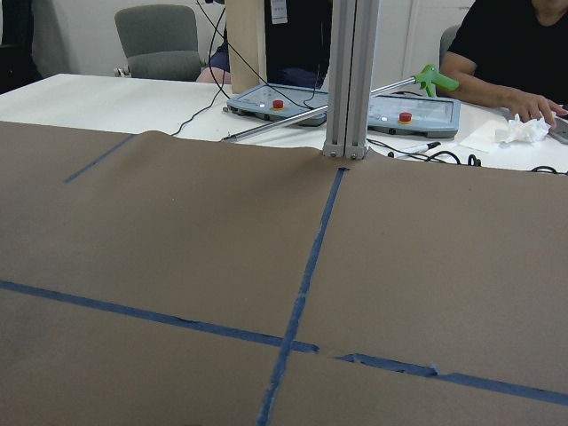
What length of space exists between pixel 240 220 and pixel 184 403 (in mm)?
251

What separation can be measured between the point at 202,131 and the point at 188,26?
1.555 meters

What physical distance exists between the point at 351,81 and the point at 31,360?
0.501m

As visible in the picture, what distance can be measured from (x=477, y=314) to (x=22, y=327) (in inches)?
16.72

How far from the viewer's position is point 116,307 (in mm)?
400

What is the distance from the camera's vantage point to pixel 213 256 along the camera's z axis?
0.463 meters

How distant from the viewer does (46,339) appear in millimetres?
368

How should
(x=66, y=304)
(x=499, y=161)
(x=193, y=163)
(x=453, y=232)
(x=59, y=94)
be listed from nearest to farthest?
(x=66, y=304), (x=453, y=232), (x=193, y=163), (x=499, y=161), (x=59, y=94)

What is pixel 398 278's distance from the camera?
43.1 cm

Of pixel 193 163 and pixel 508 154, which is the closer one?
pixel 193 163

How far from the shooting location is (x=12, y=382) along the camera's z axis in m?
0.331

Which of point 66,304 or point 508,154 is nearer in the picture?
point 66,304

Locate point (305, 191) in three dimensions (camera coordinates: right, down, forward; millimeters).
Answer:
(29, -29, 583)

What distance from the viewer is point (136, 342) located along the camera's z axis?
36.4 cm

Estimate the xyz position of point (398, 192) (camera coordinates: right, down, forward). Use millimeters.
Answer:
(161, -28, 581)

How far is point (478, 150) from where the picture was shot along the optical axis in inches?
36.02

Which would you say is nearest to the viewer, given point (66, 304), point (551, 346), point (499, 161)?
point (551, 346)

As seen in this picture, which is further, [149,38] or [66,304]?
[149,38]

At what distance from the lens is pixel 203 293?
0.415m

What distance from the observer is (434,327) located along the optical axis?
1.229 ft

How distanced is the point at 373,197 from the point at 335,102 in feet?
0.508

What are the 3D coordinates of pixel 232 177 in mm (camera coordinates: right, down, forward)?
(-80, -51, 621)

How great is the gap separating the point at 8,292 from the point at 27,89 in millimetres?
1208
